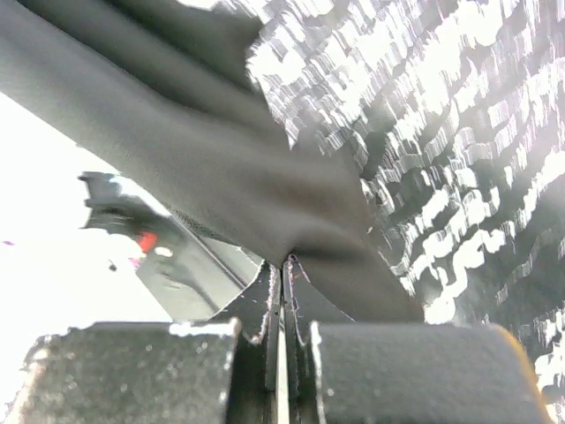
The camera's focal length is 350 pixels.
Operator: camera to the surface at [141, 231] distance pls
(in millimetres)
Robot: About 616 millimetres from the camera.
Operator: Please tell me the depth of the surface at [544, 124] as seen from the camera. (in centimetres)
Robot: The camera is 44.8 centimetres from the surface at [544, 124].
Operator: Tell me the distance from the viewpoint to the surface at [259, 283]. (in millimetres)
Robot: It's about 107 millimetres away.
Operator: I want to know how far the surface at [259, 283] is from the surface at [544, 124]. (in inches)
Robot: approx 19.9 inches
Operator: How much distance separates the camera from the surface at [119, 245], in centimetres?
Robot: Its depth is about 63.3 centimetres.
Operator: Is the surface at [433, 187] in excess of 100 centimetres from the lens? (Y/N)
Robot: N
